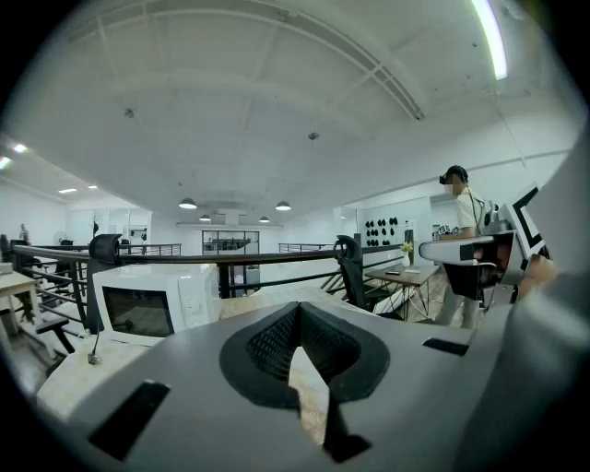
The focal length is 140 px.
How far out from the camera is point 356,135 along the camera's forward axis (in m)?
2.702

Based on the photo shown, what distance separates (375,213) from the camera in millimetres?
4799

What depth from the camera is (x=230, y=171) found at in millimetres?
3714

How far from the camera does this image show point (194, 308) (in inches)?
12.96

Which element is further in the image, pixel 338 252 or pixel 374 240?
pixel 374 240

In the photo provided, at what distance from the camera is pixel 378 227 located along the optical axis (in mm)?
4706

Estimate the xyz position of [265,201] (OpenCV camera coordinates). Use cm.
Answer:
(-138.2, -149.0, 597.3)

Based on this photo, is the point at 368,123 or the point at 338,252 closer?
the point at 338,252

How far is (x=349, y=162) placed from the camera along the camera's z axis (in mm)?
3402

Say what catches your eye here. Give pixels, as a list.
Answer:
- person [465, 230]
- microwave [148, 300]

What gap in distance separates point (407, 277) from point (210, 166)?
4.708 metres

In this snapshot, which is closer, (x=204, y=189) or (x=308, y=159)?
(x=308, y=159)

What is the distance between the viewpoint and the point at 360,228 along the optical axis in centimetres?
508.6

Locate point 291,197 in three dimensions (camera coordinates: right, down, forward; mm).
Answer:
(-196, -1578, 5750)

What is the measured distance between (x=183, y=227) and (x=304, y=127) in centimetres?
667.2

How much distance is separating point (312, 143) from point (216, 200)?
451.0 cm

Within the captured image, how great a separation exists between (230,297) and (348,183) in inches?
150.84

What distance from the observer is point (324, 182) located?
428.8 centimetres
